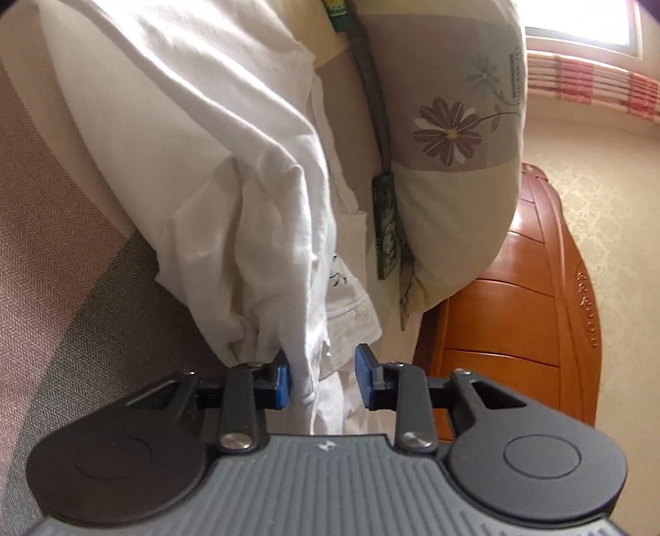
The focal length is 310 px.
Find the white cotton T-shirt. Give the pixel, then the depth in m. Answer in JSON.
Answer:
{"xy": [231, 173], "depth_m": 0.135}

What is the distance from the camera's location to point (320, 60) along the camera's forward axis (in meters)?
0.25

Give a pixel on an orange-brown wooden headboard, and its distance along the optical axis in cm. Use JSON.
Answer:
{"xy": [524, 313], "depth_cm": 81.6}

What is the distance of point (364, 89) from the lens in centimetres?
36.7

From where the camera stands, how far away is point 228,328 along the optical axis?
0.14 meters

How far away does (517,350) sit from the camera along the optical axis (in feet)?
2.49

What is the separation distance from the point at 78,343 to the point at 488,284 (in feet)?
3.28

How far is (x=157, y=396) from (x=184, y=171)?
0.10 m

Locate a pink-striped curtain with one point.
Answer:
(594,84)

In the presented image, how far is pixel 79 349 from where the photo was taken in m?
0.09

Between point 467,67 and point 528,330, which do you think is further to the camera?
point 528,330

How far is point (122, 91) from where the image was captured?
0.09 meters

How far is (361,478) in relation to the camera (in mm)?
52

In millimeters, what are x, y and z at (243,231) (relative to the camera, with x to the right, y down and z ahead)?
(-38, -21, 136)

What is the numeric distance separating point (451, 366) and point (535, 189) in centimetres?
95.3

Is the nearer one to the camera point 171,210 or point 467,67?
point 171,210

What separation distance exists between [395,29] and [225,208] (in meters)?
0.33

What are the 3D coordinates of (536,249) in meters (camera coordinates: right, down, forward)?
(0.778, -0.105, 0.944)

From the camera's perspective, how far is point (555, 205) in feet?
3.49

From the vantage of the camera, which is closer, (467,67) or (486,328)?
(467,67)

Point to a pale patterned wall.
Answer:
(610,215)
